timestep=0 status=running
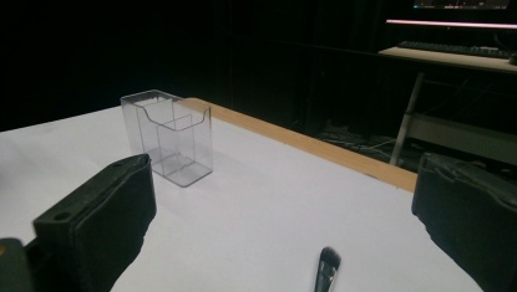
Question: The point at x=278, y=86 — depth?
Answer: 1645mm

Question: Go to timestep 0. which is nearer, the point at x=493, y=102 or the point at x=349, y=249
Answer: the point at x=349, y=249

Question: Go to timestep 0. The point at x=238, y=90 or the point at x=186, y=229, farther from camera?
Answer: the point at x=238, y=90

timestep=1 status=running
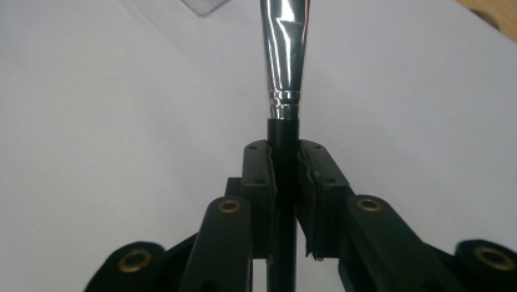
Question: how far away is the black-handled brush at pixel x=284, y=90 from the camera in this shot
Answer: 83mm

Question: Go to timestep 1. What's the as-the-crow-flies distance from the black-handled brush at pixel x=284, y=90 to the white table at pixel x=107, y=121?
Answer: 198mm

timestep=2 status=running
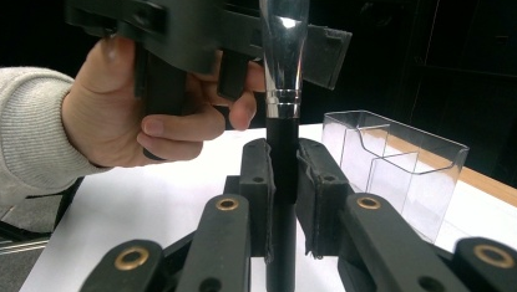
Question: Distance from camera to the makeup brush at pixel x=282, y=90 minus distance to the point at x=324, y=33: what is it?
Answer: -36mm

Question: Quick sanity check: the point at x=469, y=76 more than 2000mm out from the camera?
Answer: no

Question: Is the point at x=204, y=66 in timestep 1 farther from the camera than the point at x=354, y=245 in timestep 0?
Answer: no

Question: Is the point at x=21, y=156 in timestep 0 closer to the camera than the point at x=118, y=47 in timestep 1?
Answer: no

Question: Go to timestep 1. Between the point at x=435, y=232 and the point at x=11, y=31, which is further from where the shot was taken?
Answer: the point at x=11, y=31

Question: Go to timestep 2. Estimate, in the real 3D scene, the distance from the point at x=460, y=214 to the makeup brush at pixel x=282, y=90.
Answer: 330mm

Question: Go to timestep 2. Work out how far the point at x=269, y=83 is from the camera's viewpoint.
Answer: 87mm

